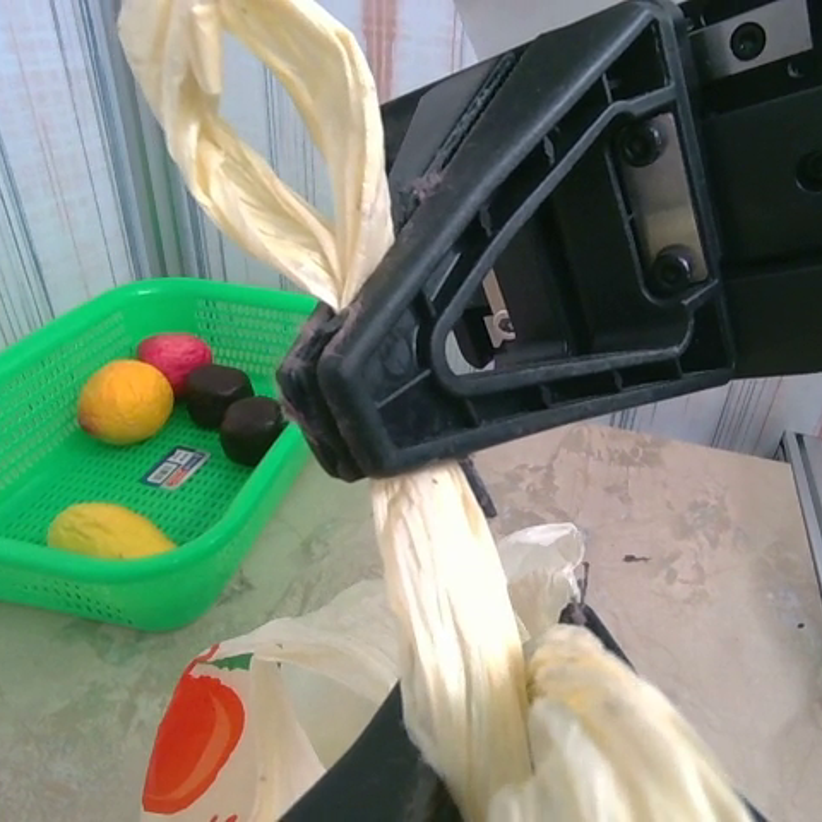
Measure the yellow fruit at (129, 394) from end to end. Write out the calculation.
True span ≈ 7.4 cm
Endpoints: (106, 442), (145, 364)
Span in the image = sqrt((145 - 106)^2 + (442 - 364)^2) = 87 px
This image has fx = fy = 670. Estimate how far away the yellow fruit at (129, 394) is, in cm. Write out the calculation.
Distance = focal length * true span / span in the image = 670 * 7.4 / 87 = 57.0 cm
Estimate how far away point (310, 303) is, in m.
0.659
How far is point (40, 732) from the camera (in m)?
0.378
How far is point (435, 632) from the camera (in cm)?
8.0
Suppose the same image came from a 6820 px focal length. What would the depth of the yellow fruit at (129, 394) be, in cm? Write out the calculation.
Distance = focal length * true span / span in the image = 6820 * 7.4 / 87 = 580.1 cm
